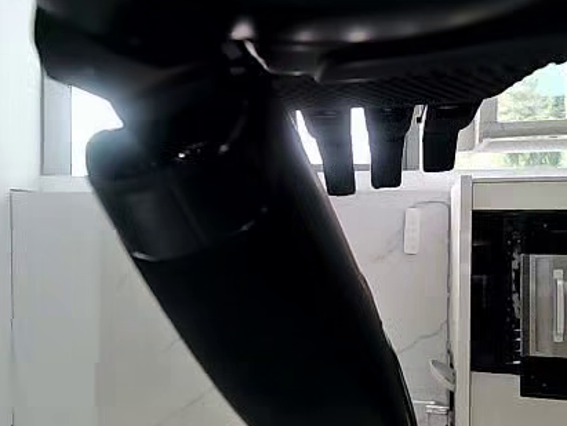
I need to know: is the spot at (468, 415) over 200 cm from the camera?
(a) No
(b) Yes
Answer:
(a)
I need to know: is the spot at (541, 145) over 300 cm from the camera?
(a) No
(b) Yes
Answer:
(a)
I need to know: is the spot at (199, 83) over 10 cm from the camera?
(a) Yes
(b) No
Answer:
(b)
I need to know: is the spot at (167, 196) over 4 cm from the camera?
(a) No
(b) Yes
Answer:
(b)
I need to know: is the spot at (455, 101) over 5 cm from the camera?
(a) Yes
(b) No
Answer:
(a)
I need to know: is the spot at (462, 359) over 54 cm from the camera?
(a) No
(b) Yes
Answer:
(b)
